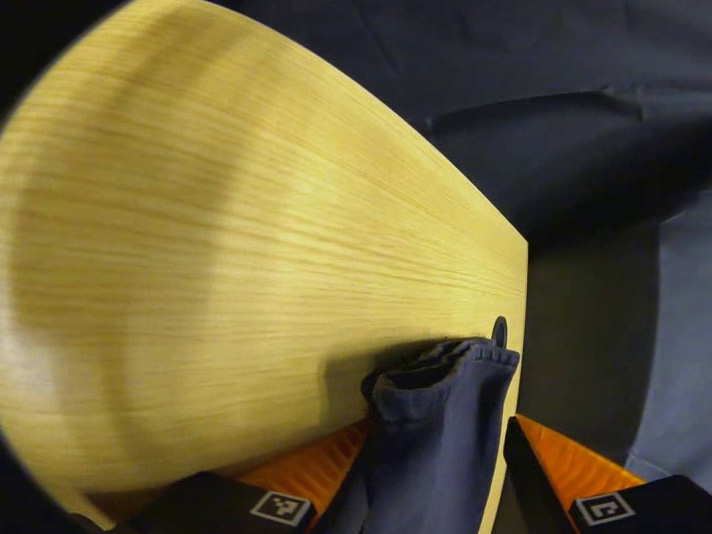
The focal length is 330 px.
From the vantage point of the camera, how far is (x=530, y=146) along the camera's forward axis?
41.1 centimetres

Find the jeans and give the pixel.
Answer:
(427,461)

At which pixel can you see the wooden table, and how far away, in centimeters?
(212, 231), 10.1 centimeters

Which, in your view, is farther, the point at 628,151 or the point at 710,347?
the point at 628,151

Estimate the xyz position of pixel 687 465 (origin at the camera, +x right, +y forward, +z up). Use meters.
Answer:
(0.402, 0.156, -0.293)

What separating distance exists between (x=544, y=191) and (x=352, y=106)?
15.65 inches

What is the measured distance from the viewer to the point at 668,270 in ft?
0.81

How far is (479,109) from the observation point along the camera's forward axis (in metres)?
0.41

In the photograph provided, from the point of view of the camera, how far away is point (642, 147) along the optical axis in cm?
28.8

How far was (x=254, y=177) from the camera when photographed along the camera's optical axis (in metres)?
0.11

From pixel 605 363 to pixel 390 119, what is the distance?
39.1 centimetres

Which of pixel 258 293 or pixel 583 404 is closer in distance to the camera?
pixel 258 293

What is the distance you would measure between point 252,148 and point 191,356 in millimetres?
83

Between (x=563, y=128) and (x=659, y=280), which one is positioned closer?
(x=659, y=280)

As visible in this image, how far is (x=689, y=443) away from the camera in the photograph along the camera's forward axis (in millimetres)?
169

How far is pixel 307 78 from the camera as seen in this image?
0.403ft

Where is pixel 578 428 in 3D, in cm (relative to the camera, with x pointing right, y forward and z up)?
(28.0, 29.4, -24.4)

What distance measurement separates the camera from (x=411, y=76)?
0.41 meters

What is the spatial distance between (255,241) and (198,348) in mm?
46
